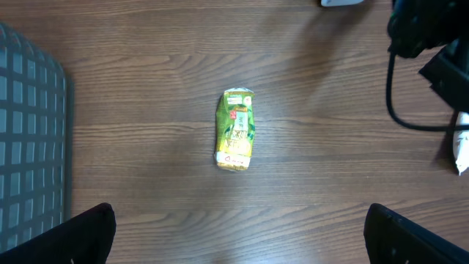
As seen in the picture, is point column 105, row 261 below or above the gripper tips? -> below
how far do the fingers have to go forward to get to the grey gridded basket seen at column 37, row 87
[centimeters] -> 25.1 centimeters
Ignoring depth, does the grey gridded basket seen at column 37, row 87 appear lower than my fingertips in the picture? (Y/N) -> N
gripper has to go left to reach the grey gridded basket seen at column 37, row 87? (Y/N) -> Y
